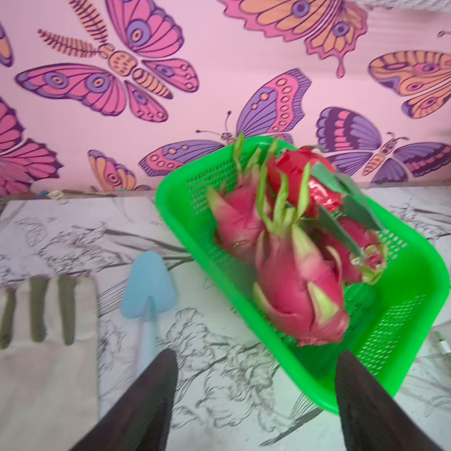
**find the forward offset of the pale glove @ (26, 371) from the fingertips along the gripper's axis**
12.3 centimetres

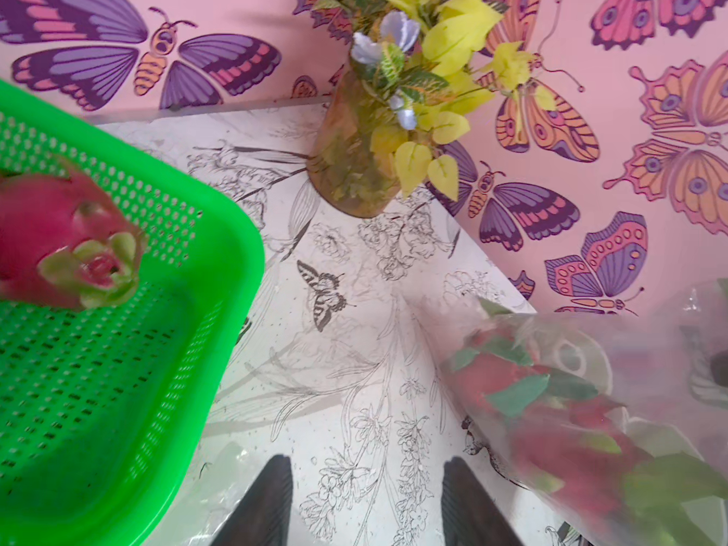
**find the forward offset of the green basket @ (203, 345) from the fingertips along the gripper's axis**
15.8 centimetres

